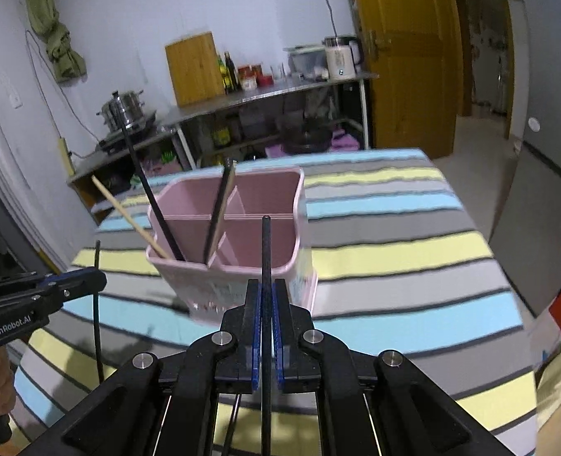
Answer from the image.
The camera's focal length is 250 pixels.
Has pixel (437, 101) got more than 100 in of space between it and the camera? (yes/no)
no

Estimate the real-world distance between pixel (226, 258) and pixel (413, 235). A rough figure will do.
The distance is about 9 in.

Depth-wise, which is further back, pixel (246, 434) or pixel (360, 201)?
Pixel (360, 201) lies farther out.

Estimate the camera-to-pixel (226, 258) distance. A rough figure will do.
It's 9 in away.

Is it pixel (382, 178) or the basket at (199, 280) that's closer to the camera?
It looks like the basket at (199, 280) is nearer.

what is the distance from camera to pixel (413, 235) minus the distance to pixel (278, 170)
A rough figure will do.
Depth difference is 3 in.

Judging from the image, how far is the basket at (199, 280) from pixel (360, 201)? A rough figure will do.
Looks like 11 in.

